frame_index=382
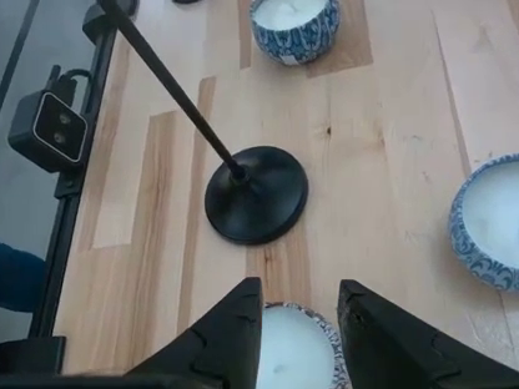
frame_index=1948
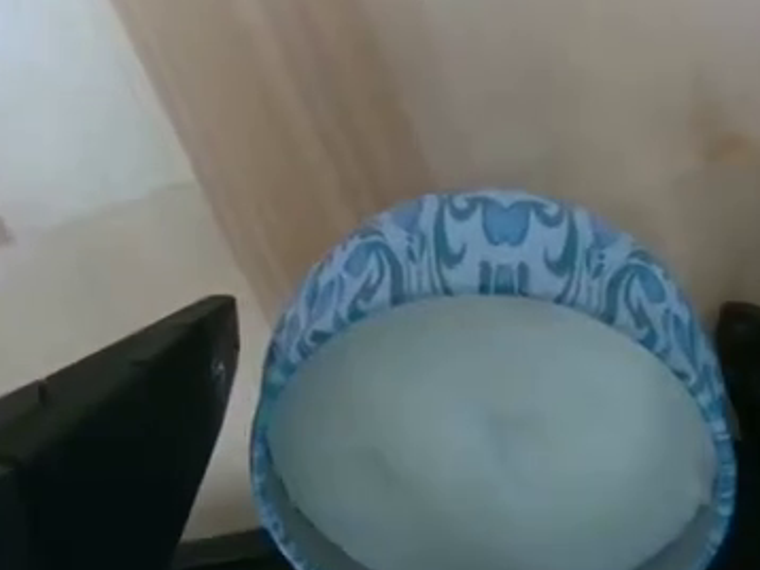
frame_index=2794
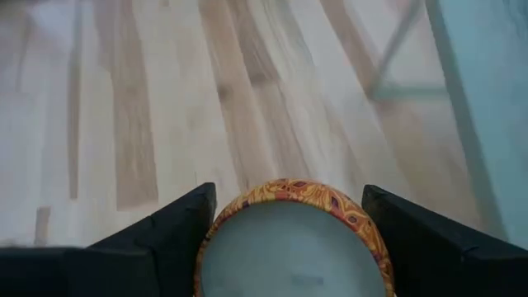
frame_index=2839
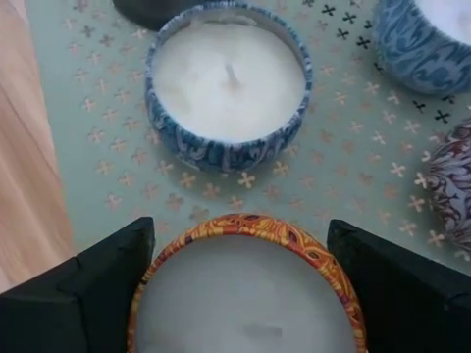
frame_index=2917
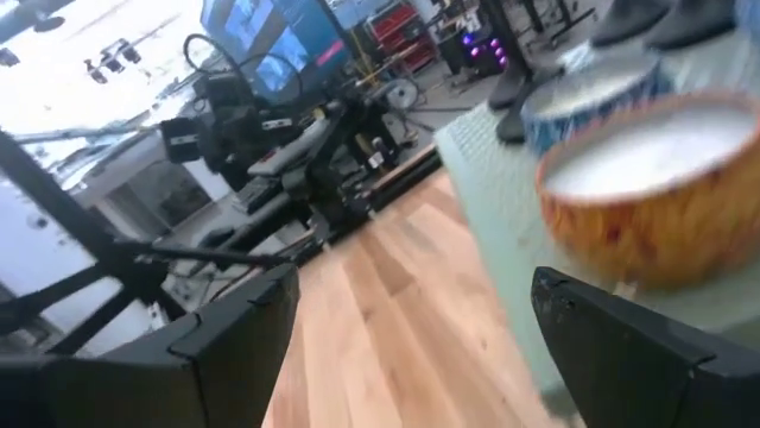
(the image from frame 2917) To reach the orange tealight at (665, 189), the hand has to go right.
